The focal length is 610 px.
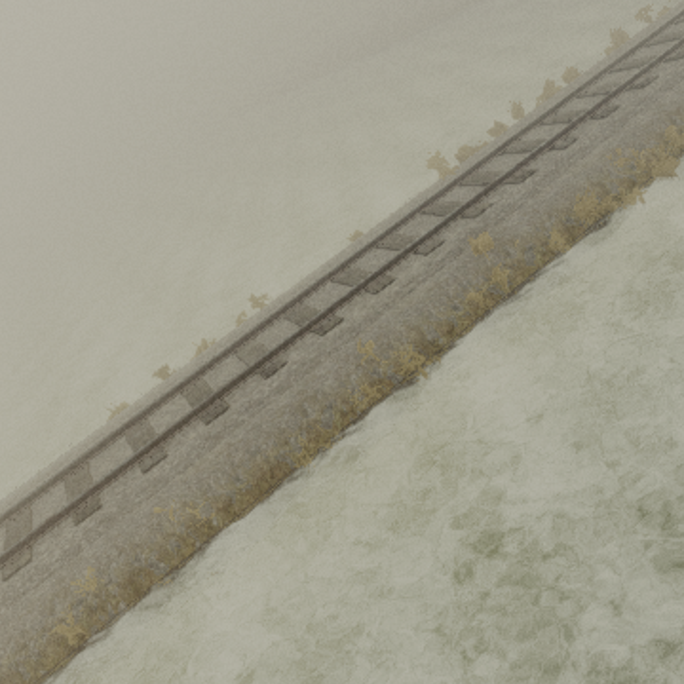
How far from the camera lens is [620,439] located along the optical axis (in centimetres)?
829

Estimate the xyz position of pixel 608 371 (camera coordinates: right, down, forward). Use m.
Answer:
(3.98, 0.42, 9.38)

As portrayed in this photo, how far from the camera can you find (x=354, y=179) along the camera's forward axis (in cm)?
2459

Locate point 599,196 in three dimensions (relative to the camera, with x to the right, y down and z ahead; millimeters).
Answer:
(5116, -2930, 12427)

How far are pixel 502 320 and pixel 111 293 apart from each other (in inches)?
921

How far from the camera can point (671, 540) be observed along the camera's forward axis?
6.90 metres

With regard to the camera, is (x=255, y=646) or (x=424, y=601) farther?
(x=255, y=646)

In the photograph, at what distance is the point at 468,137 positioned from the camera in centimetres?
2151

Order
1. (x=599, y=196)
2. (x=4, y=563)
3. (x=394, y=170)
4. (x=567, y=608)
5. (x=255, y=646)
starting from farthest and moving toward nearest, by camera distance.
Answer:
(x=394, y=170), (x=599, y=196), (x=4, y=563), (x=255, y=646), (x=567, y=608)

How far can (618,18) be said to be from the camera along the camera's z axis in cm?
2474

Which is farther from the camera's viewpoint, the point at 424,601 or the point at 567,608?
the point at 424,601

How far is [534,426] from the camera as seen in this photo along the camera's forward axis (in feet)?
30.2

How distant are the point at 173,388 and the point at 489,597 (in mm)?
7904

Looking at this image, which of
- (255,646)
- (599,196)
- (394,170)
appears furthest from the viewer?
(394,170)

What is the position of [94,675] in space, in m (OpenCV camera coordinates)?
(-3.75, 5.01, 9.06)

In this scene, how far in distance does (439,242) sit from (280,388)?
15.3ft

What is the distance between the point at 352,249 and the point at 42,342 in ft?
63.3

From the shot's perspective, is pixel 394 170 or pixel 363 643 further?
pixel 394 170

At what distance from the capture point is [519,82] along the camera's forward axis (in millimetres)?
24133

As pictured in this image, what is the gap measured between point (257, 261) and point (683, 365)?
1612 cm

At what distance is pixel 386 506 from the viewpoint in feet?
30.7

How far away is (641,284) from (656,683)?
667 centimetres
